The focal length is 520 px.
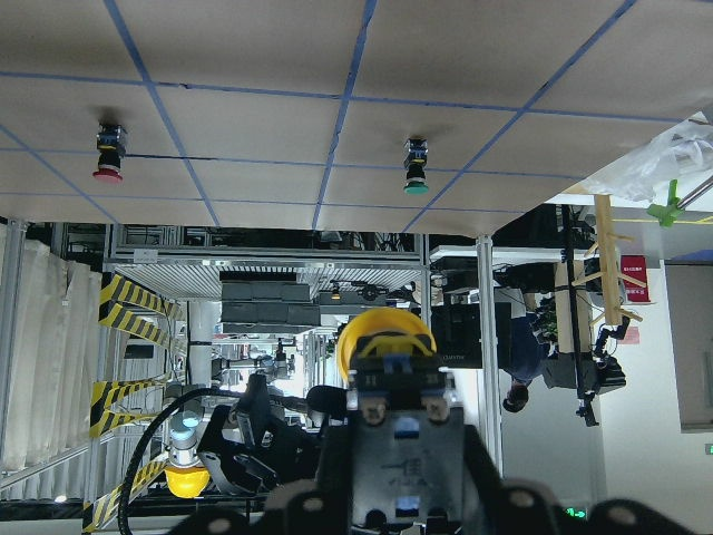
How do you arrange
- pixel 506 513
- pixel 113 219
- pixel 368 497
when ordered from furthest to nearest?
pixel 113 219 → pixel 368 497 → pixel 506 513

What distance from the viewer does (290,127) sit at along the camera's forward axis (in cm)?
75.3

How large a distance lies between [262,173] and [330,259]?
3.565ft

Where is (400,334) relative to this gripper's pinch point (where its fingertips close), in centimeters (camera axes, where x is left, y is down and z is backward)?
(-0.3, -3.4, -2.8)

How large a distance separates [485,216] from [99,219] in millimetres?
929

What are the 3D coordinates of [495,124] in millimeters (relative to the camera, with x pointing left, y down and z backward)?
(-195, -209, -742)

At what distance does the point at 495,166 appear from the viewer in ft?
2.988

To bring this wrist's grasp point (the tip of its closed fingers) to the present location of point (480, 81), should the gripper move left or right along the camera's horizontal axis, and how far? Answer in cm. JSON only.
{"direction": "right", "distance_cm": 13.5}

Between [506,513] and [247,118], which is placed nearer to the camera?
[506,513]

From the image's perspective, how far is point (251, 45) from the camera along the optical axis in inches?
21.76

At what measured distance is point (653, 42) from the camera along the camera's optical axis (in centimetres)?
54.9

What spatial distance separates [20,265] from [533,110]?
1266 millimetres

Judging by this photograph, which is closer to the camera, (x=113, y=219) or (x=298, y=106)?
(x=298, y=106)

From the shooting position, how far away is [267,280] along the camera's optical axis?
216.7 centimetres

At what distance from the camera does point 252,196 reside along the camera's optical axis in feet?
3.550

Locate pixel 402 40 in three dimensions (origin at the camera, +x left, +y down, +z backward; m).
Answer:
(-0.045, -0.241, -0.544)

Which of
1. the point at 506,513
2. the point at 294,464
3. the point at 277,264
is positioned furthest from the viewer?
the point at 277,264

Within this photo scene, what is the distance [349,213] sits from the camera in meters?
1.214

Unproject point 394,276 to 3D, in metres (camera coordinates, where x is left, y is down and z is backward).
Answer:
(-0.155, 0.032, -2.258)

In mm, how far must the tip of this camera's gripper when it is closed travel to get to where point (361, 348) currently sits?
39

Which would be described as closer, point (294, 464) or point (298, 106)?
point (294, 464)

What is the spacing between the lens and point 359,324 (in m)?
0.199

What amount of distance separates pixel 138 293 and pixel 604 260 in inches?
74.43

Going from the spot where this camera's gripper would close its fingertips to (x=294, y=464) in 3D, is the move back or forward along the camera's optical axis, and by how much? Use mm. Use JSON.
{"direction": "forward", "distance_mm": 115}

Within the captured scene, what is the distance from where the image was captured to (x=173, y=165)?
904mm

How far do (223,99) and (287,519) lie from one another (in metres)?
0.644

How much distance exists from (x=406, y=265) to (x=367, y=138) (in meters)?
1.329
